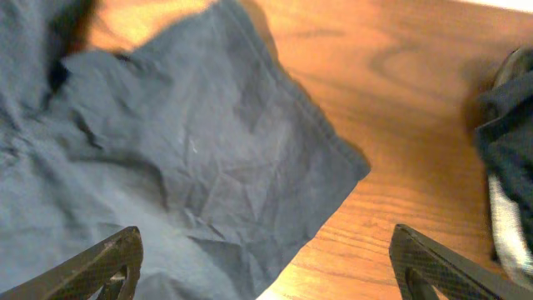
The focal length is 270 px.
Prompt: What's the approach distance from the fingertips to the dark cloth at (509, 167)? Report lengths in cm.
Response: Approx. 11.0 centimeters.

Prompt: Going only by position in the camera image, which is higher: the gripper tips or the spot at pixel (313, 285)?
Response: The gripper tips.

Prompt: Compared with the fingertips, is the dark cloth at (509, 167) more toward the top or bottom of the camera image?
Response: Top.

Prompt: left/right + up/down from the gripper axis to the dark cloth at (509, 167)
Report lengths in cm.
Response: Right 18.7 centimeters, then down 2.7 centimeters.

